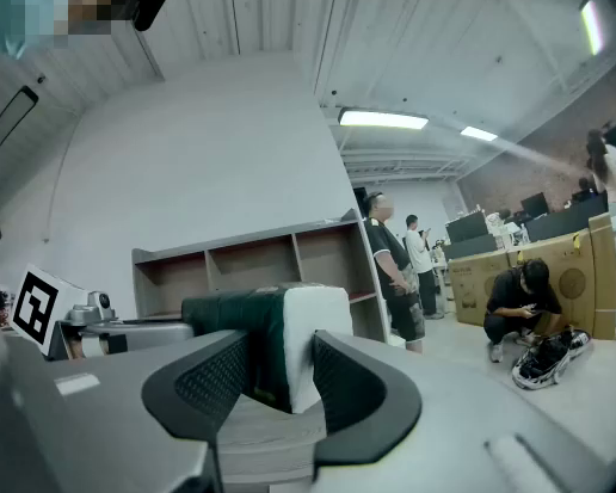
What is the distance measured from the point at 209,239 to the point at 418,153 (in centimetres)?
386.2

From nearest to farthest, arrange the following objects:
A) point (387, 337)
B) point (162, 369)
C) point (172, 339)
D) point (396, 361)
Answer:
point (162, 369), point (396, 361), point (172, 339), point (387, 337)

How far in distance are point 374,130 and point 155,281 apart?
306.6cm

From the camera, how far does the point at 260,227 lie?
0.720 meters

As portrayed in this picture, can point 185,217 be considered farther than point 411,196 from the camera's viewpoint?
No

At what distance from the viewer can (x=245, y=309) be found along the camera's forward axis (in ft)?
0.352

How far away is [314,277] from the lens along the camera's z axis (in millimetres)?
728

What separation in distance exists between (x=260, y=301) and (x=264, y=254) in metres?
0.622

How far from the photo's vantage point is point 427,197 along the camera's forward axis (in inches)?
162.02

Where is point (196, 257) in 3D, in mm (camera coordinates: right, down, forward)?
(-411, 41, 586)

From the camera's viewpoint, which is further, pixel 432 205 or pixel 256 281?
pixel 432 205

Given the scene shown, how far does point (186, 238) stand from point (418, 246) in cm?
313.7

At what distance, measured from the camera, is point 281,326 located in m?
0.097

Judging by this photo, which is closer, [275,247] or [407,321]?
[275,247]

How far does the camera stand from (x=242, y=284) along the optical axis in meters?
0.671

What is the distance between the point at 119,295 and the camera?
52.6 centimetres

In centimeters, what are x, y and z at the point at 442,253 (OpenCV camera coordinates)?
(210.1, 11.3, 253.1)

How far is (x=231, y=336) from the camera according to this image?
9.2cm

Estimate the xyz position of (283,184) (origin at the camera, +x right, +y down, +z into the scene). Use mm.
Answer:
(-107, -281, 779)

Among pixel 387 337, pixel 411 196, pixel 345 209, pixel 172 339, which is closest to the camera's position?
pixel 172 339

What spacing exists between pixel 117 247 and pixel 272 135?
95.1cm

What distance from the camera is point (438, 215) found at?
4056mm

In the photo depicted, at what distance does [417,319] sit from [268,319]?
1.573m
